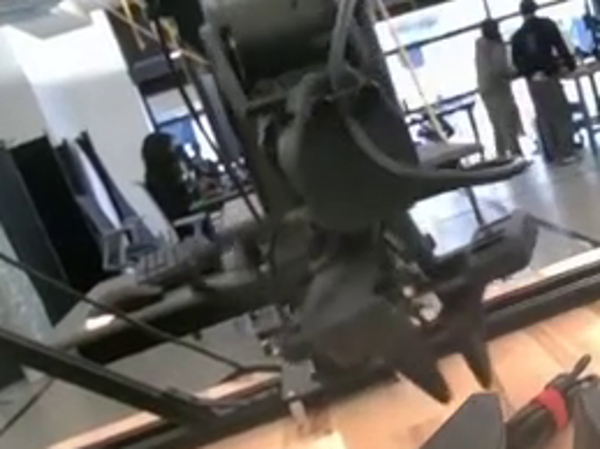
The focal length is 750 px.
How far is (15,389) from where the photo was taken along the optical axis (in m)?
5.163

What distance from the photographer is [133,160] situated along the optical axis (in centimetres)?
557.3

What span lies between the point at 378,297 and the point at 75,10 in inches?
217.22

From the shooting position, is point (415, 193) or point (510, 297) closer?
point (415, 193)

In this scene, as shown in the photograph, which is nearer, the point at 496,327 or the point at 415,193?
the point at 415,193

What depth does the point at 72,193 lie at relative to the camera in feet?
18.524

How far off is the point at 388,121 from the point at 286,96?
0.243 ft

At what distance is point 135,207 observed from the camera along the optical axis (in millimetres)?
5568

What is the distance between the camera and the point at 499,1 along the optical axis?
508.9 cm

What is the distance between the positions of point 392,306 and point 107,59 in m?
5.403

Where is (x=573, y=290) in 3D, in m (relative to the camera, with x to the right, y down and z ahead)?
(0.282, 0.067, 0.741)

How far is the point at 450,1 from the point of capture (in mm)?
5135

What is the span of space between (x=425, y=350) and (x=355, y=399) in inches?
10.10

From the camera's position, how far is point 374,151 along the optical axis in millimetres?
371

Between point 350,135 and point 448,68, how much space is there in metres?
4.927

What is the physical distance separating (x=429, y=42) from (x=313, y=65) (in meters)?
4.906

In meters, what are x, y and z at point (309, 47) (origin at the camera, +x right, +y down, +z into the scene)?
(0.008, -0.097, 0.434)

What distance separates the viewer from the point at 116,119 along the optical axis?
5576 millimetres

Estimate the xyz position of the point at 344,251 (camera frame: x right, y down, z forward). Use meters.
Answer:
(0.027, 0.015, 0.434)

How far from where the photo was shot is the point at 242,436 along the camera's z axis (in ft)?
2.396
